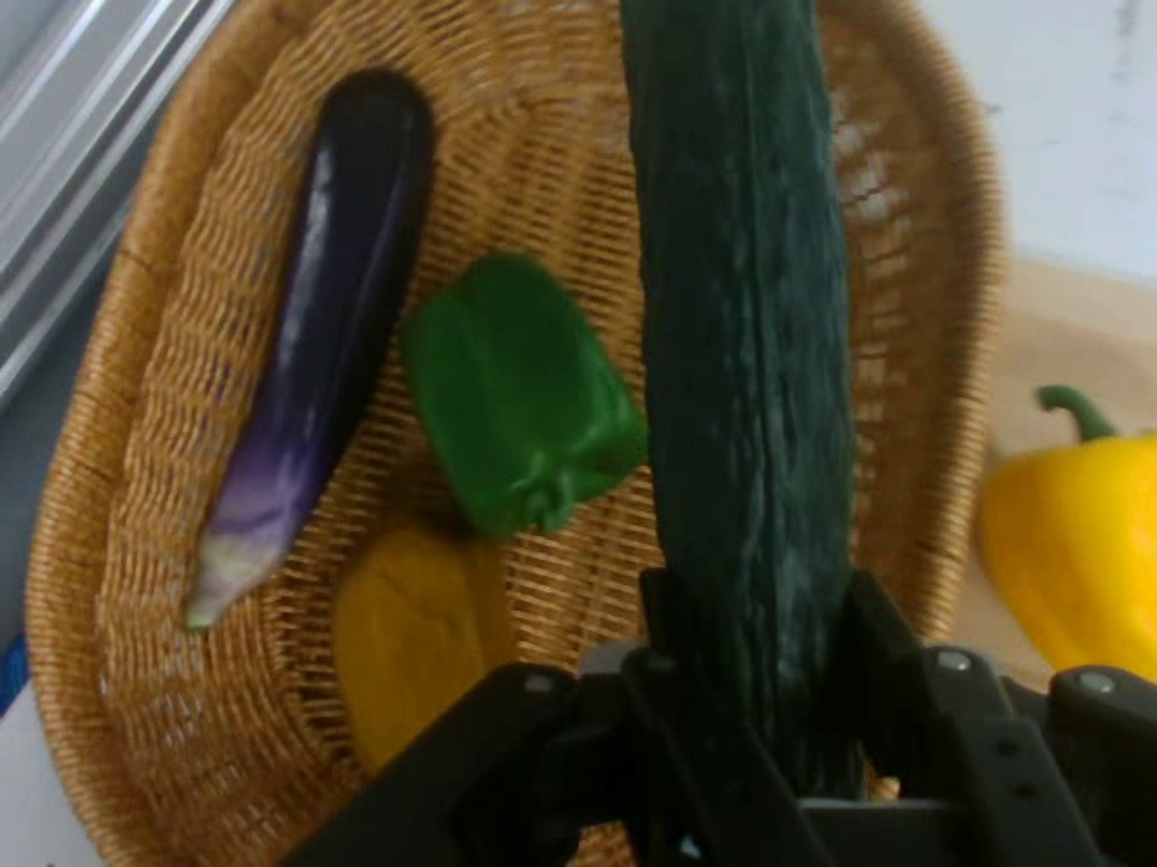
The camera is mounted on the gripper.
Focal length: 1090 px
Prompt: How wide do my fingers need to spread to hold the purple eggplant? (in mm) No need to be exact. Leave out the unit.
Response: 35

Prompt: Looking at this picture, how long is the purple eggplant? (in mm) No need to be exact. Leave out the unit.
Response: 185

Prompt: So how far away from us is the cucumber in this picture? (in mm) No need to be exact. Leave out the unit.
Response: 151

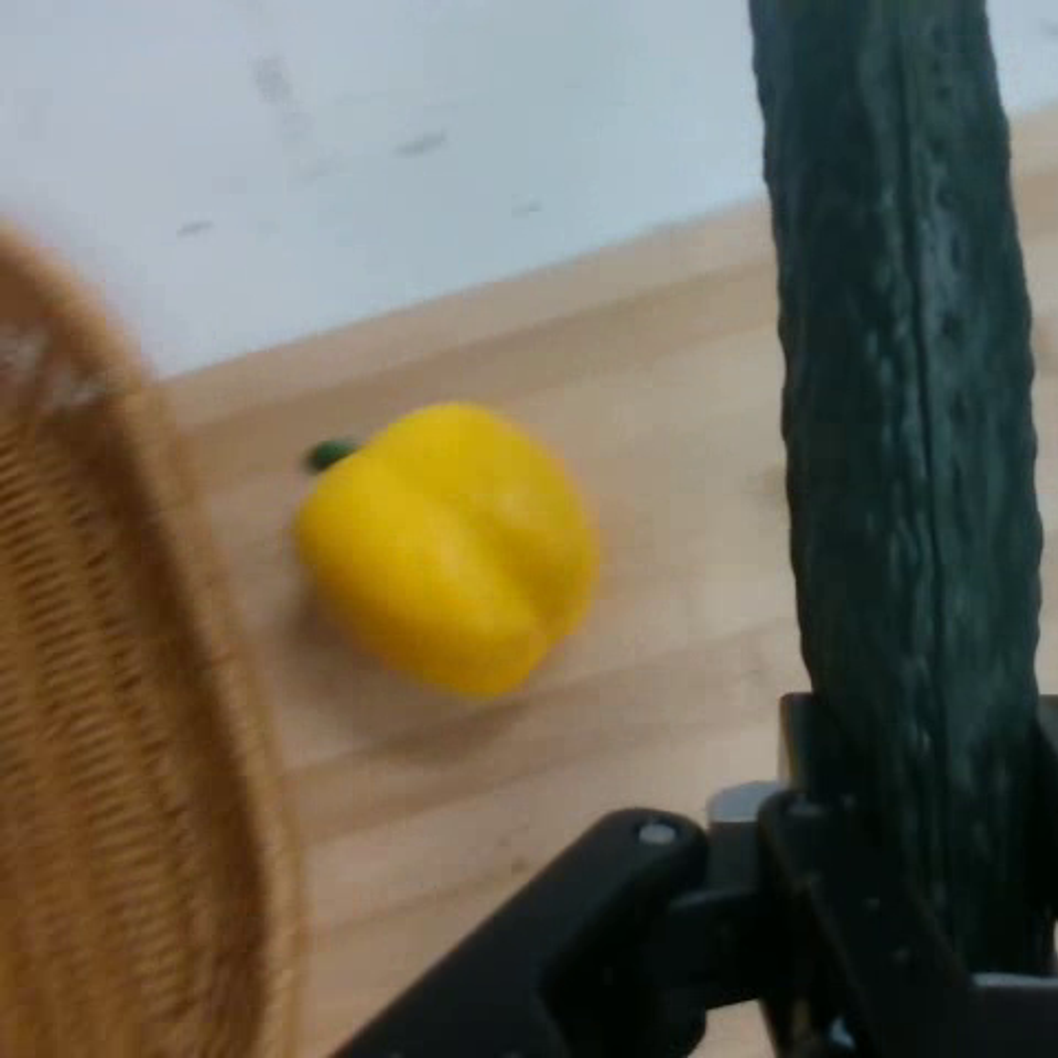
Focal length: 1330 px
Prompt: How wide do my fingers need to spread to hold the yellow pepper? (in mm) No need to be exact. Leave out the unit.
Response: 77

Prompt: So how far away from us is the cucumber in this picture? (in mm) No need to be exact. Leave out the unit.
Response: 154

